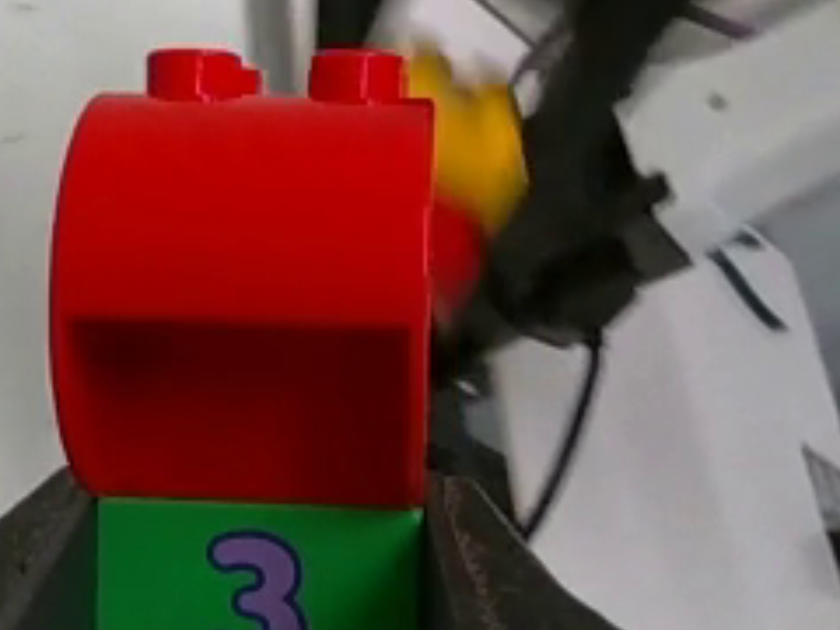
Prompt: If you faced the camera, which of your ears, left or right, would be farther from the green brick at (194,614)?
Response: left

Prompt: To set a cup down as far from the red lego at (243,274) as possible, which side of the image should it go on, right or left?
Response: right

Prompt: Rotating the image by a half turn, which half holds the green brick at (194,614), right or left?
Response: right

